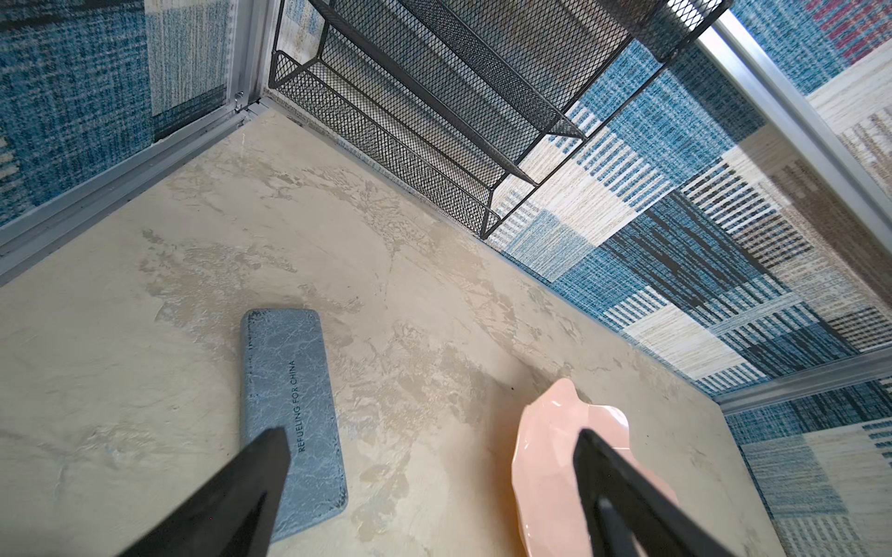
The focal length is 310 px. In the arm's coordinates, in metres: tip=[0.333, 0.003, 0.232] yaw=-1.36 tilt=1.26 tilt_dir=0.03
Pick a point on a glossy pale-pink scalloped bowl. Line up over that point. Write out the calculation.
Glossy pale-pink scalloped bowl: at (559, 414)
Spot straight below the gripper: (286, 521)
Error right in the image ~ 0.278 m
Error up in the image ~ 0.106 m
Image right, in the arm's axes = (cos(yaw), sin(yaw)) = (cos(-1.36), sin(-1.36)) = (0.209, -0.978)
Image up, in the arm's axes = (-sin(yaw), cos(yaw)) = (0.978, 0.209)
Move = error right * image right + error up * image up = 0.278 * (0.209, -0.978) + 0.106 * (0.978, 0.209) = (0.162, -0.250) m
Target = tip + move = (0.333, 0.003) + (0.162, -0.250) = (0.495, -0.247) m
Distance to move = sqrt(0.162**2 + (-0.250)**2) = 0.298 m
Lined up already (within 0.02 m)? 0.298 >= 0.02, so no
